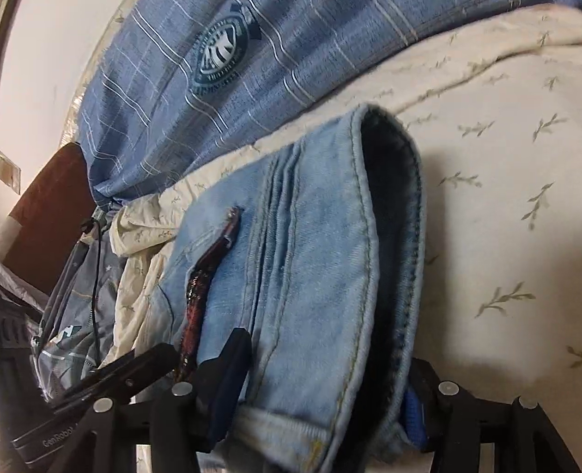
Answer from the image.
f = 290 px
Query: Please compare the spot at pixel (384, 131) and the spot at pixel (345, 58) and say which is nearer to the camera.
Result: the spot at pixel (384, 131)
Query: Give the depth of the spot at pixel (341, 320) relative to the camera. Round it.
Result: 0.09 m
Query: please estimate depth for the spot at pixel (274, 429)
Round it.
Result: 0.08 m
Query: How much distance separates the camera from the spot at pixel (441, 140)? Round it.
Result: 0.17 m
Query: Which is nearer to us in this shot, the spot at pixel (349, 230) or the spot at pixel (193, 282)?
Result: the spot at pixel (349, 230)
Query: Please determine how far apart the spot at pixel (193, 282) and the spot at pixel (384, 131) are. Round it.
Result: 0.15 m
Query: how far apart the spot at pixel (345, 58) and the spot at pixel (341, 320)
Round it.
Result: 0.32 m
